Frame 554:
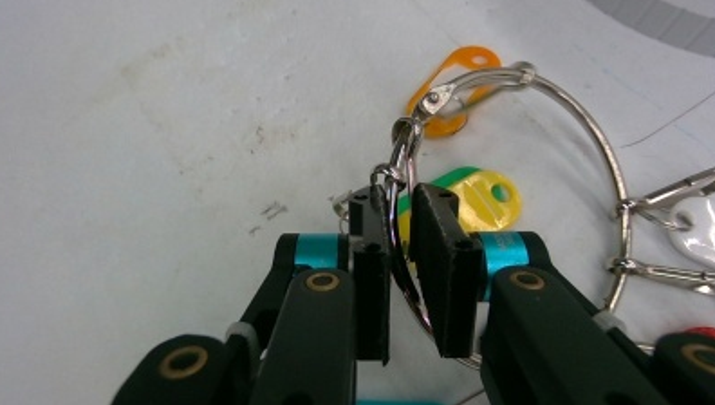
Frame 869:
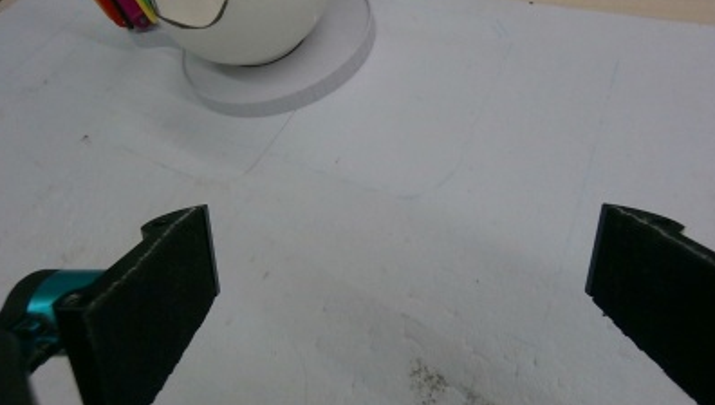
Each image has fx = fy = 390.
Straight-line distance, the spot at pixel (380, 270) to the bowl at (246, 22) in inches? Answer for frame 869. Best guess: 6.9 inches.
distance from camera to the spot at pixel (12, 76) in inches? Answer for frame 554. The camera is 6.9 inches from the spot at pixel (12, 76).
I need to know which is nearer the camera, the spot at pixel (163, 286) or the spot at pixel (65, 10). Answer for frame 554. That's the spot at pixel (163, 286).
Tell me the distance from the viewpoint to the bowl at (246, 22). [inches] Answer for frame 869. 9.8 inches or so.
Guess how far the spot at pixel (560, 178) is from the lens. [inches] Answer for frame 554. 5.4 inches, roughly.
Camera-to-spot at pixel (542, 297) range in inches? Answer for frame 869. Close to 7.8 inches.
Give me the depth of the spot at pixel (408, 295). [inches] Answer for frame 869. 8.3 inches.
